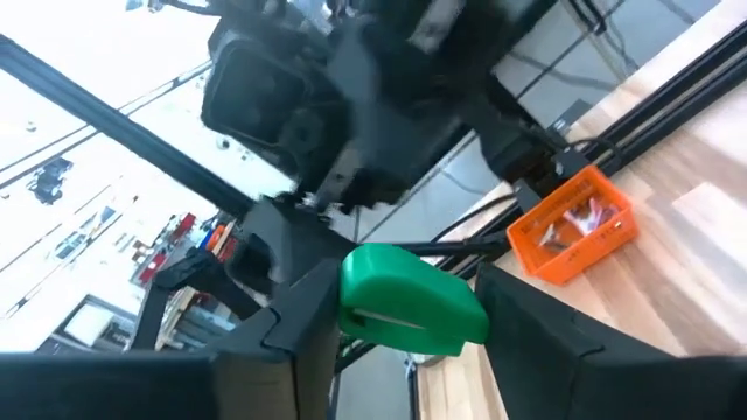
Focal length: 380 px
Query: What's the range from the camera to the green stapler near (411, 306), in cm? Round it.
Result: 9 cm or so.
Query: The green stapler near (411, 306): how wide, in cm? Round it.
Result: My estimate is 2 cm.
Query: How long would the green stapler near (411, 306) be if I held it up to a ruler, in cm? Round it.
Result: Looks like 4 cm.
